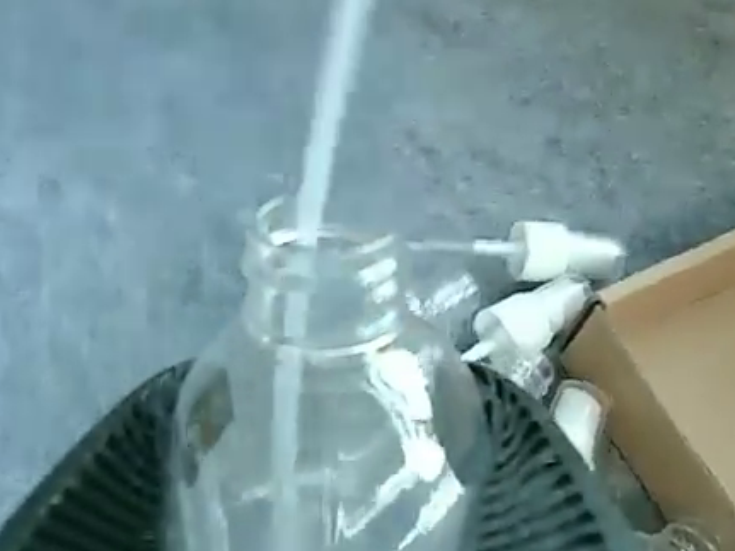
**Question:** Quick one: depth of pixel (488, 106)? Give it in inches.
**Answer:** 13.7 in.

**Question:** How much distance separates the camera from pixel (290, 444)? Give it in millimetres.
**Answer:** 101 mm.

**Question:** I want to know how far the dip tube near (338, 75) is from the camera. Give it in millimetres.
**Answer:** 348 mm.

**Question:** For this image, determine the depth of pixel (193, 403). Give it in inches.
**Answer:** 4.1 in.

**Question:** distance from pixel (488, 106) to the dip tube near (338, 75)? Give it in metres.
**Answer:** 0.070 m.

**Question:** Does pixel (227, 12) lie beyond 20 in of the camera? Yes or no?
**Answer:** No.

